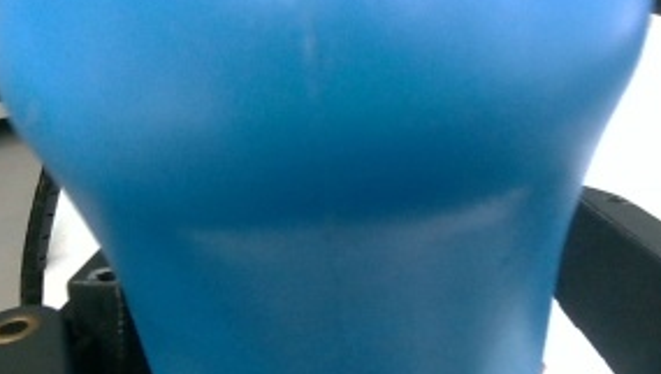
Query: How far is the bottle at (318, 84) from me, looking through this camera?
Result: 1.5 inches
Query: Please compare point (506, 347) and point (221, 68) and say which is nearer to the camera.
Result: point (221, 68)
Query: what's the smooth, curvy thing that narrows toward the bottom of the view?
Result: looks like a blue bottle or container
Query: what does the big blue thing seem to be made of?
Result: plastic
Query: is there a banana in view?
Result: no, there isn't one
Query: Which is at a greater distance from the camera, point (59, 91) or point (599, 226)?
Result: point (599, 226)
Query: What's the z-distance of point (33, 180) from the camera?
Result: 57.4 inches
